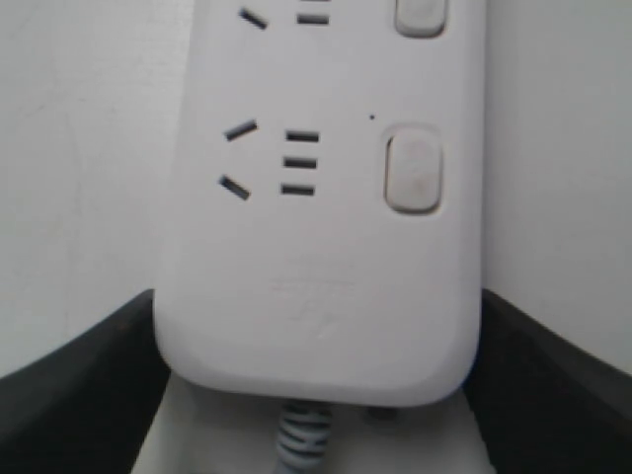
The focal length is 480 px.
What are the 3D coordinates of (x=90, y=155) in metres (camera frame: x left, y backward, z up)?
(0.066, -0.145, 0.018)

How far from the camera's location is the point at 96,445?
3.38 inches

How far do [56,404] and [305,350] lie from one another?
0.146 ft

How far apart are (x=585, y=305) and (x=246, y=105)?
0.103m

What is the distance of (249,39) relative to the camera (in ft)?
0.374

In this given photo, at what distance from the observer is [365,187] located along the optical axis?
0.105 metres

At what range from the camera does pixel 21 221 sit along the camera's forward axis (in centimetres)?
14.3

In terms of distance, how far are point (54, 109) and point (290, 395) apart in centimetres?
11.3

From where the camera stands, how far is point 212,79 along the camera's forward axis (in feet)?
0.369

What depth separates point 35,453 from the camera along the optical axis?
7.0 cm

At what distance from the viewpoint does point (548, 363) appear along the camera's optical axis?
0.085 meters

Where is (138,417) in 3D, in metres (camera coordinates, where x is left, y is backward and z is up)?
(0.037, -0.102, -0.042)

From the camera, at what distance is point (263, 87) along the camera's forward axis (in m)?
0.111

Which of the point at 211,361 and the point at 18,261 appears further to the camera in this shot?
the point at 18,261

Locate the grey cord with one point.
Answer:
[301, 439]

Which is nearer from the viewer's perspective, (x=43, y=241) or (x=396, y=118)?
(x=396, y=118)

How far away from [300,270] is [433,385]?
0.115 feet

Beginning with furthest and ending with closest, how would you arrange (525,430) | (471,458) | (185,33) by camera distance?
(185,33) > (471,458) > (525,430)
